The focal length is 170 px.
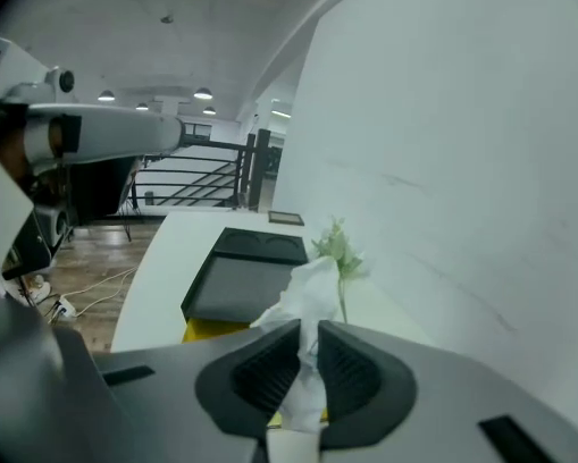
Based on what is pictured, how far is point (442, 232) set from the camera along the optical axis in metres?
0.280

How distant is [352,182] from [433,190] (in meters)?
0.283

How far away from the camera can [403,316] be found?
337mm

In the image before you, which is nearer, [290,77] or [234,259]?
[234,259]

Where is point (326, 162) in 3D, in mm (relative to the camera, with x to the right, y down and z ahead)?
(158, -300, 702)

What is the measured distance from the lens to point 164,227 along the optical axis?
504mm

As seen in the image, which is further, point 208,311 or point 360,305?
point 360,305

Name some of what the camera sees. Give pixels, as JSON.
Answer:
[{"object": "white tissue", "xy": [308, 285]}]

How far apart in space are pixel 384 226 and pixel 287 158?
2.987 ft

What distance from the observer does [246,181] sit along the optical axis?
3002 millimetres

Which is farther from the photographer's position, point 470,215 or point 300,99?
point 300,99

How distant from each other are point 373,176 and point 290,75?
412.5 cm

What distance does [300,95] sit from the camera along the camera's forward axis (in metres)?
0.997

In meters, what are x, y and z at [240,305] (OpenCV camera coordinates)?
(-0.077, 0.113, 0.249)

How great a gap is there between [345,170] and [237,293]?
53.7cm

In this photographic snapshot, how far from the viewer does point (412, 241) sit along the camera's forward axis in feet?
1.138

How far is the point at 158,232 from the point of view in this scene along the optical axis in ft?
1.554

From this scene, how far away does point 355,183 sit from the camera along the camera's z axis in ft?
1.760
